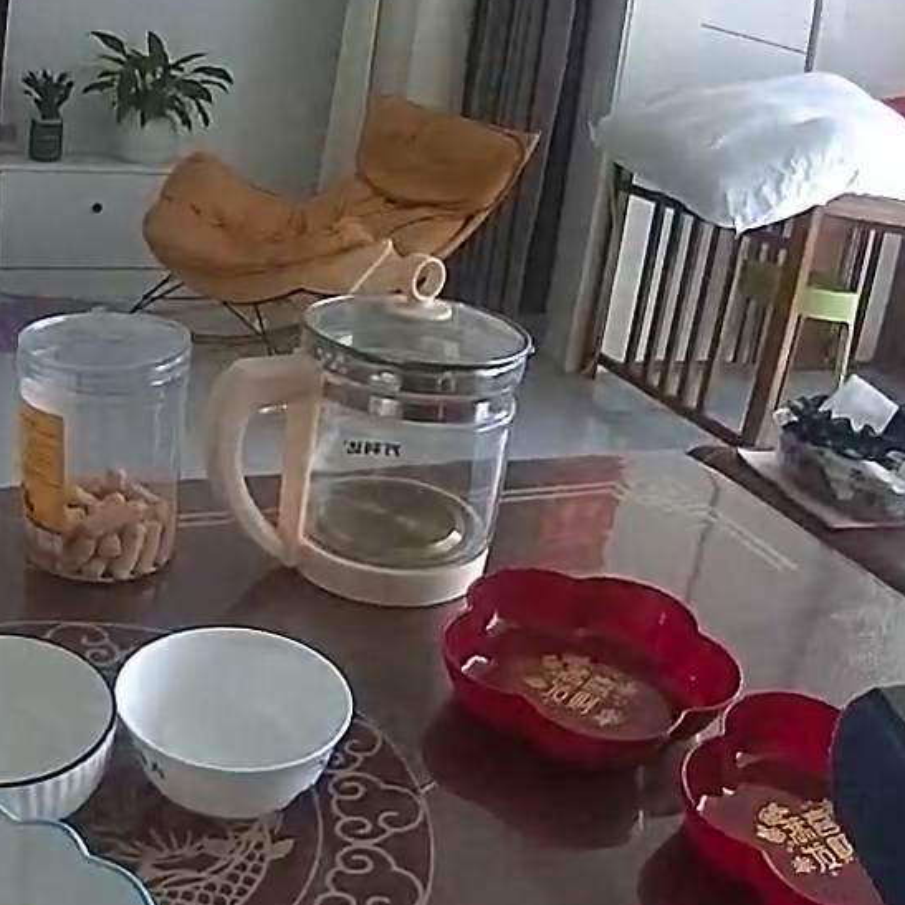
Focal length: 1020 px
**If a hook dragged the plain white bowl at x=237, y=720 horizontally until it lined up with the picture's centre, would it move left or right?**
right

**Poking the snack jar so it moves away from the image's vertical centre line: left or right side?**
right

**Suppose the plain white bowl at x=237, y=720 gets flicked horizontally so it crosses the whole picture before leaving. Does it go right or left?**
right

